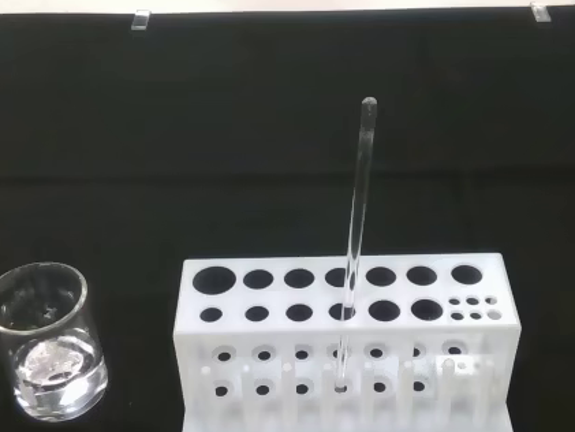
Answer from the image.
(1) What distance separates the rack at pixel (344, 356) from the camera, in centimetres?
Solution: 56.0cm.
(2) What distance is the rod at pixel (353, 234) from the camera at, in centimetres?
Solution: 52.0cm.
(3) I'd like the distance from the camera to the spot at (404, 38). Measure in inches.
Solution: 39.4in.
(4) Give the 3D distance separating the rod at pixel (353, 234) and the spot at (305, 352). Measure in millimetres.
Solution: 92mm.
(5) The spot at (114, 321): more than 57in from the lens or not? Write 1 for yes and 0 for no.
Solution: 0
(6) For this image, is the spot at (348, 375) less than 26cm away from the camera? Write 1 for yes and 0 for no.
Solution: 0
